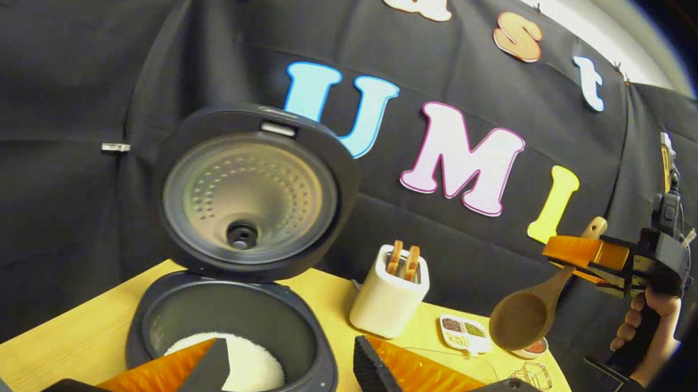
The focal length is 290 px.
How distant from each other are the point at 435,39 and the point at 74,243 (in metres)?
1.329

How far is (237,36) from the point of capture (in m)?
0.767

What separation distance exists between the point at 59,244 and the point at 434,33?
136.2cm

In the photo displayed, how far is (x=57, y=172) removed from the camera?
462 mm

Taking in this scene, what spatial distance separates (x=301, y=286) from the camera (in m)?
0.647

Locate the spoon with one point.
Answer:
(528,313)

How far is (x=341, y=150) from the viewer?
0.283m

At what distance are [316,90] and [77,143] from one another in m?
0.733

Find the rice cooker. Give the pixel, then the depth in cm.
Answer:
[234, 348], 30.7 cm

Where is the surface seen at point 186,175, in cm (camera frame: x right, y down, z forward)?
(-16.9, -2.7, 26.3)

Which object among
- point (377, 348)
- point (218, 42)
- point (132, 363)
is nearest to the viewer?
point (377, 348)

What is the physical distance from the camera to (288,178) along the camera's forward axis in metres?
0.303

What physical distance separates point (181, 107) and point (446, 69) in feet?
2.789

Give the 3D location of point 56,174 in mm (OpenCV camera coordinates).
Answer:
(-779, -86, 461)

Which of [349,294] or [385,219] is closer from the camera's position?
[349,294]

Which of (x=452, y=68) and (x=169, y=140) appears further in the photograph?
(x=452, y=68)

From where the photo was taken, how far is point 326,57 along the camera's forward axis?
0.763m

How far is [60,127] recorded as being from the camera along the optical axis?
0.440 metres

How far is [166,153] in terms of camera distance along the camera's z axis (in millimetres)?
233
